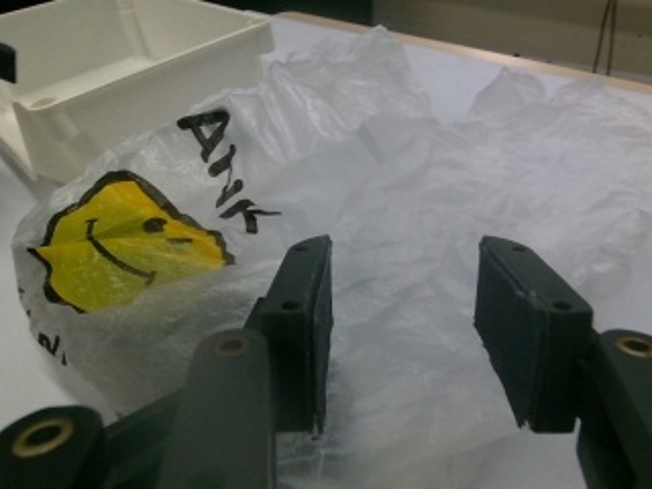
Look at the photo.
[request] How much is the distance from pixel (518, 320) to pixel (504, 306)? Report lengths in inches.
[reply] 0.2 inches
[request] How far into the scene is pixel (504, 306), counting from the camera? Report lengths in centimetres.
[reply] 7.8 centimetres
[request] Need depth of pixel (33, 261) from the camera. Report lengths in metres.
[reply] 0.213 metres
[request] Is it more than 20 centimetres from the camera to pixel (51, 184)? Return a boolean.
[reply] true
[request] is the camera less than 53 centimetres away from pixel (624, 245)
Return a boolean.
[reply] true
